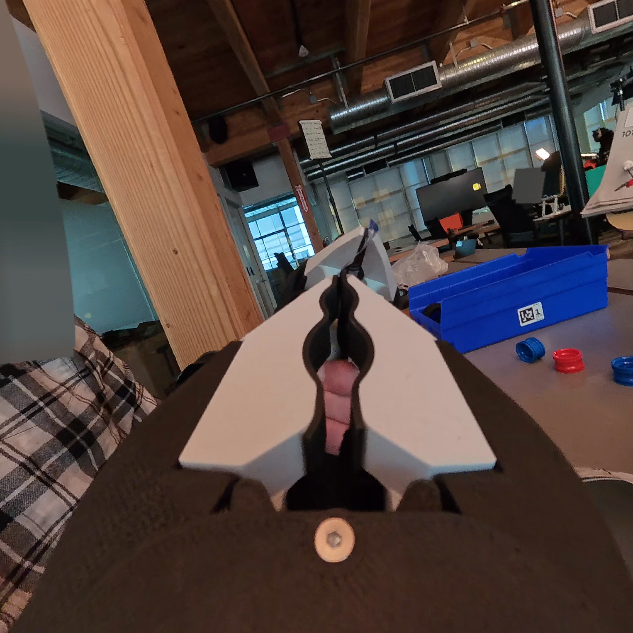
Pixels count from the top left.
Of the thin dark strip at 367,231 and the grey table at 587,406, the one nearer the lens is the thin dark strip.
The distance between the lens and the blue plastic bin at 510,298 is 0.51 m.
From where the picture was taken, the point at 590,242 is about 0.98 m away.
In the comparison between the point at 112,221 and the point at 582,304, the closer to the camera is the point at 582,304.
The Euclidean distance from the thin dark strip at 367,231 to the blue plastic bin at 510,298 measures 0.46 m.
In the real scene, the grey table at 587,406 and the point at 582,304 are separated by 0.28 m, point to point.
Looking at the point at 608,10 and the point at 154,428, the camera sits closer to the point at 154,428.
